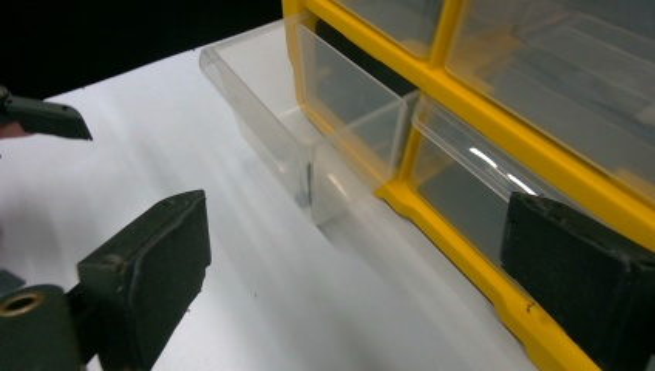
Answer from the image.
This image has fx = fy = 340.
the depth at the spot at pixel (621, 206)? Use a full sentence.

Looking through the camera, the spot at pixel (621, 206) is about 0.122 meters away.

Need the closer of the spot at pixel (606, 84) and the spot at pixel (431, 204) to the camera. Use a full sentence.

Between the spot at pixel (606, 84) and the spot at pixel (431, 204), the one that comes first in depth is the spot at pixel (606, 84).

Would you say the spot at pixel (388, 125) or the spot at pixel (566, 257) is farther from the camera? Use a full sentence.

Between the spot at pixel (566, 257) and the spot at pixel (388, 125), the one that lies farther from the camera is the spot at pixel (388, 125).

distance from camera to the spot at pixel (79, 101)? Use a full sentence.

Seen from the camera, the spot at pixel (79, 101) lies at a depth of 0.350 meters.

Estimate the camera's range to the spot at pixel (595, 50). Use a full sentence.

From the viewpoint of this photo, the spot at pixel (595, 50) is 0.116 meters away.

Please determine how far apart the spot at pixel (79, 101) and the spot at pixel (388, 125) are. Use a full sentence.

The spot at pixel (388, 125) lies at a distance from the spot at pixel (79, 101) of about 0.340 meters.

